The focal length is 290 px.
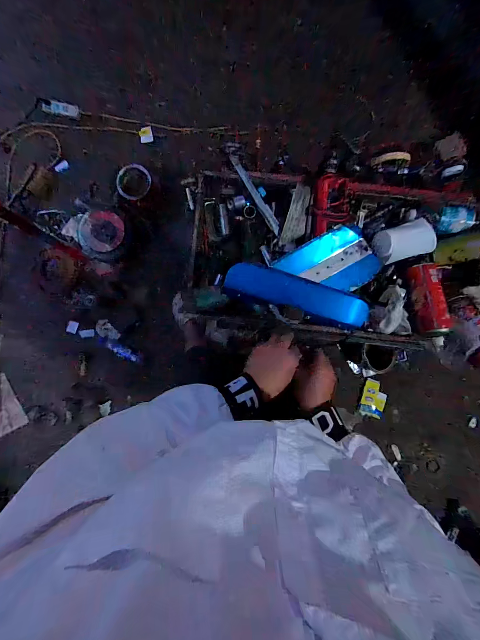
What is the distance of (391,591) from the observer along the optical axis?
20.3 cm

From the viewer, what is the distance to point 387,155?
0.695 metres

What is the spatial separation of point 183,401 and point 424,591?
0.296 m

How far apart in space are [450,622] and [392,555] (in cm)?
4.3

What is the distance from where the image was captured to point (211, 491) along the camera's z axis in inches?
9.02

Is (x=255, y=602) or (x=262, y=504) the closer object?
(x=255, y=602)

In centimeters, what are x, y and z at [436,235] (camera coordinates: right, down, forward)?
(45.6, -19.8, 67.3)

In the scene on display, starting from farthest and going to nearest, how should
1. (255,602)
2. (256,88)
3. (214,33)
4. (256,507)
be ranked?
1. (256,88)
2. (214,33)
3. (256,507)
4. (255,602)

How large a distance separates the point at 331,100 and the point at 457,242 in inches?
17.34

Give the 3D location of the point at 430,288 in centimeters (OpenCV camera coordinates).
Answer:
(43.5, -7.3, 66.0)

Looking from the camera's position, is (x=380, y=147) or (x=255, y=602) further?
(x=380, y=147)

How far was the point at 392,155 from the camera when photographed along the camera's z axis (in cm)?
69.4

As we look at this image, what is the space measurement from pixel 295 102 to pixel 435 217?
418 millimetres

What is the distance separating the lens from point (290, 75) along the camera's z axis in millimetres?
630

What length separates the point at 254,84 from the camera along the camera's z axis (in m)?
0.635

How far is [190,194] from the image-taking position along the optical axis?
0.679 meters

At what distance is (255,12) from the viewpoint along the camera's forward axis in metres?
0.560

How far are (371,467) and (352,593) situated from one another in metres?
0.271

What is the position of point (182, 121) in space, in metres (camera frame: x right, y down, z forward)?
(-0.126, -0.435, 0.635)

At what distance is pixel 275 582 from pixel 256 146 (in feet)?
2.563

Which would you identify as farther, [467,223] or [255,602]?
[467,223]

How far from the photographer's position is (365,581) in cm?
20.5

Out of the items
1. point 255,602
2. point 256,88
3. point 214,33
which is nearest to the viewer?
point 255,602
